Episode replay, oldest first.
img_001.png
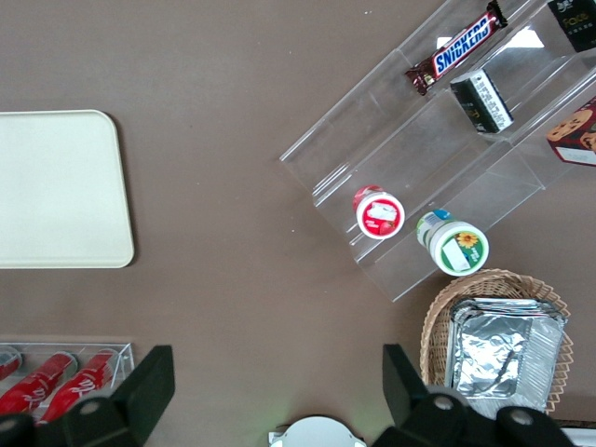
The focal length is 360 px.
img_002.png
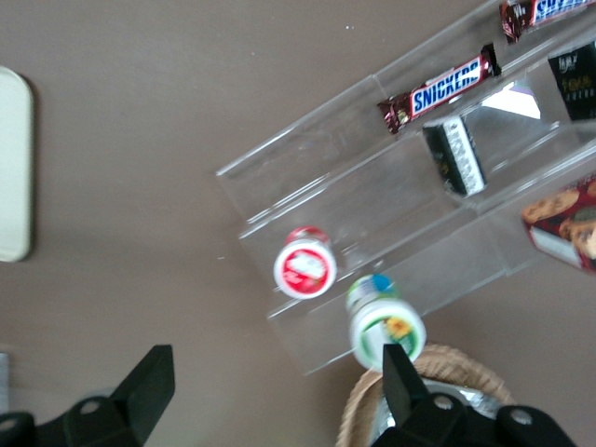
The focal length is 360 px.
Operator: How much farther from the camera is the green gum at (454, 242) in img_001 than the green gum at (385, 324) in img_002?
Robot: 0.084 m
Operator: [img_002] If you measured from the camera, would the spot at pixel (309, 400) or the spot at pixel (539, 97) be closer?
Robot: The spot at pixel (539, 97)
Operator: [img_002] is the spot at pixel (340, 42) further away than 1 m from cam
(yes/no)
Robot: No
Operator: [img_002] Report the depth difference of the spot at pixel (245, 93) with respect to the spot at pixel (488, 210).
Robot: 0.123 m
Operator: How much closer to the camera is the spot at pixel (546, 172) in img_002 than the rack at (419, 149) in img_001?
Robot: 0.158 m
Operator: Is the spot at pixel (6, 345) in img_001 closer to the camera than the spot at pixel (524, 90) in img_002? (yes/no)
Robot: No
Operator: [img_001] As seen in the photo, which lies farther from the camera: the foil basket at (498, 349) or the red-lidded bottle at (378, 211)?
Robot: The foil basket
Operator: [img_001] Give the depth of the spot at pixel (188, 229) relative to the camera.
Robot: 0.611 m
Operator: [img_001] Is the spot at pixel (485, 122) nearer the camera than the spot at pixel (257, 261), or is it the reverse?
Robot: The spot at pixel (485, 122)
